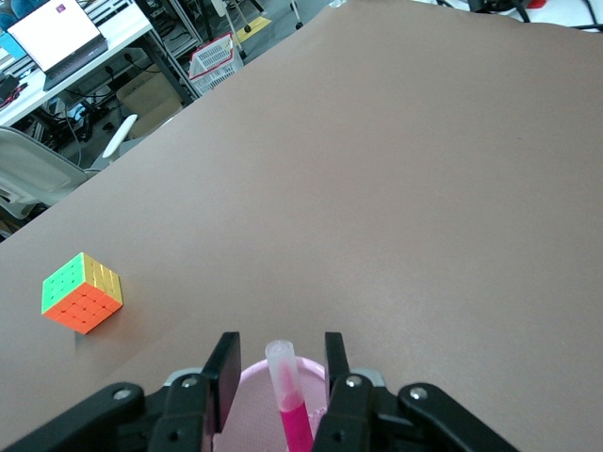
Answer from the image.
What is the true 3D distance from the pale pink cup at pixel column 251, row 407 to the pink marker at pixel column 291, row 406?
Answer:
1.8 inches
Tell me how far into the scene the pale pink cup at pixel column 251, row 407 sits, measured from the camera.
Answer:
8.7 inches
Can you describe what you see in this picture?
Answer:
Two black gripper fingers are around a pink and clear tube-shaped object by a pink cup on a brownish-grey surface, with a colourful puzzle cube to the left and a cluttered workspace with a laptop behind.
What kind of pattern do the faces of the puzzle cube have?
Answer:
A grid of small squares
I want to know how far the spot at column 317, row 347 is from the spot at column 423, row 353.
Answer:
3.4 inches
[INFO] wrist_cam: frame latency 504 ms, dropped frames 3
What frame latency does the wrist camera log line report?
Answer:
504 ms
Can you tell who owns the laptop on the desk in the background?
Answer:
No, the photo doesn't show who the laptop belongs to.
